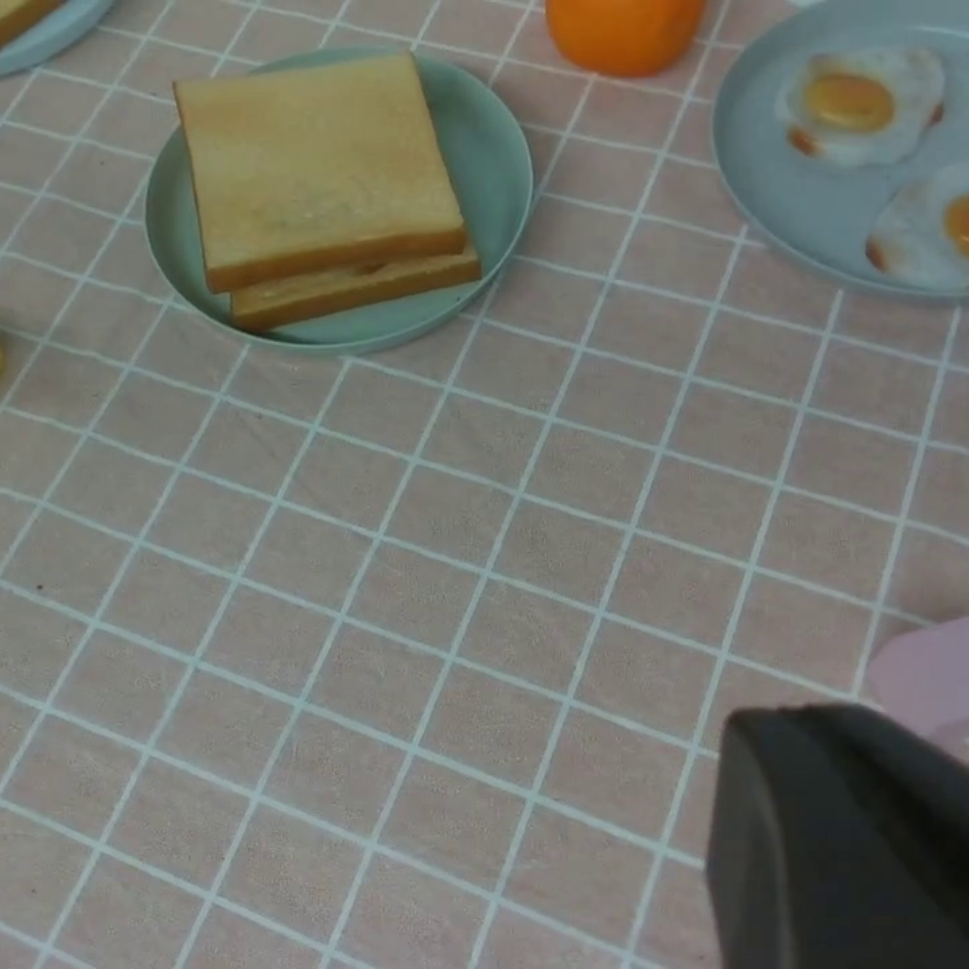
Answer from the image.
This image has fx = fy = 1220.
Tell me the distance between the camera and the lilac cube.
Its depth is about 16.6in.
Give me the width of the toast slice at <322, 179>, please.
4.4in or so.
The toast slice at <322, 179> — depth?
It's roughly 21.6in from the lens.
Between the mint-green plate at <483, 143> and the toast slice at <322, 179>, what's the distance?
Estimated: 4.0in.
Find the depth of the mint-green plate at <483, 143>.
Estimated at 23.7in.
